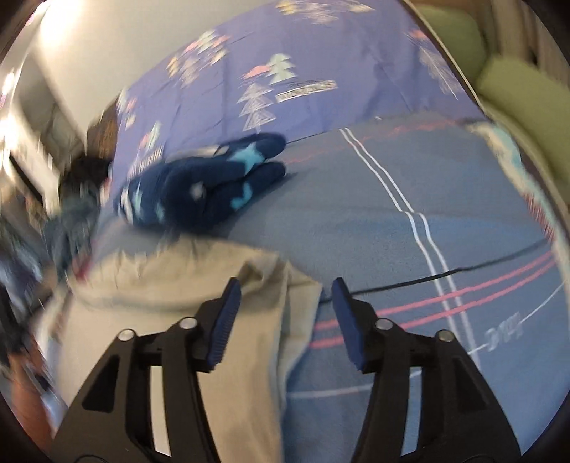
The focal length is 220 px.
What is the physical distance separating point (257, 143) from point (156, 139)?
2.290 ft

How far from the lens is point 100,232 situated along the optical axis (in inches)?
21.83

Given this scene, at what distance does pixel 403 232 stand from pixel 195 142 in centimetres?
62.4

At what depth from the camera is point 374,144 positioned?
0.339 m

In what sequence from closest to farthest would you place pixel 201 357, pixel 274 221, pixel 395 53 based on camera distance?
pixel 201 357, pixel 274 221, pixel 395 53

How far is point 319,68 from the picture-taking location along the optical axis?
20.91 inches

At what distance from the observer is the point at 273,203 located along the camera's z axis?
0.869ft

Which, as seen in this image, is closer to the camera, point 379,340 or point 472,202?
point 379,340

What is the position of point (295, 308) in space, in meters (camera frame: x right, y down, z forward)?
(0.007, 0.063, 0.159)

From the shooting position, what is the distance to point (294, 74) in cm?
55.1

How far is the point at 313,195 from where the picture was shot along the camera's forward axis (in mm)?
259

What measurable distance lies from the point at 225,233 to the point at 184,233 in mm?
61

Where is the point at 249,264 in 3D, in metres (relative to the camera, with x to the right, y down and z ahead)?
(-0.032, 0.035, 0.193)

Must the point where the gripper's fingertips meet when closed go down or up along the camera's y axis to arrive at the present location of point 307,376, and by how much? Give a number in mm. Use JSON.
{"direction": "down", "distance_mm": 68}

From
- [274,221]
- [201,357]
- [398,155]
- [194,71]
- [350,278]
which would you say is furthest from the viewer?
[194,71]

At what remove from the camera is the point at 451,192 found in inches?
7.85

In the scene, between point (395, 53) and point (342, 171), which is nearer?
point (342, 171)

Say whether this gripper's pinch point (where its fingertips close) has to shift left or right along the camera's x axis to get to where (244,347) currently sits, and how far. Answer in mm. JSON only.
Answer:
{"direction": "left", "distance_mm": 32}

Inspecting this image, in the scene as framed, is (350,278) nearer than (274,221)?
Yes

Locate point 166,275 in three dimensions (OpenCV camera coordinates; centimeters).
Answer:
(-14.0, 5.9, 22.6)

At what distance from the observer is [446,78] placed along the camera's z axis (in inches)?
16.47

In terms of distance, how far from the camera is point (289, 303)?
163 mm

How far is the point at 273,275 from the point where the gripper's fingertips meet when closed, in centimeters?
5.0

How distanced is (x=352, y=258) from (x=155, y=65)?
1.314 metres

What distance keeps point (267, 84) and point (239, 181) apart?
478 mm

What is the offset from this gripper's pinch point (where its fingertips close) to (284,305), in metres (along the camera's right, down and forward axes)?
(-0.002, 0.024, 0.032)

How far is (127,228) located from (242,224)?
0.341 metres
